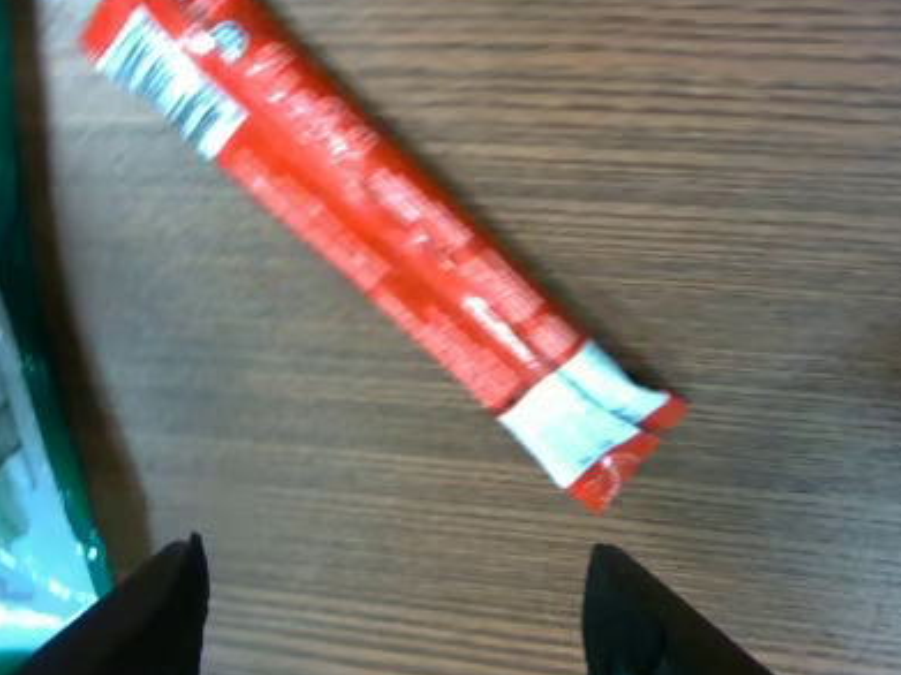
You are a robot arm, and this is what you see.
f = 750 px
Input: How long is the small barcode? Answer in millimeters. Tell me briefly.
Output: Estimated 32 millimeters.
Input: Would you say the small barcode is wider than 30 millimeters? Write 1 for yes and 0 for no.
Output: 0
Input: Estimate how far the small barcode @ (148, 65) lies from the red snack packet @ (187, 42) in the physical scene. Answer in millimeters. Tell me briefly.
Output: About 10 millimeters.
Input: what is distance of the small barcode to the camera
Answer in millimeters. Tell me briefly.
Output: Around 154 millimeters.
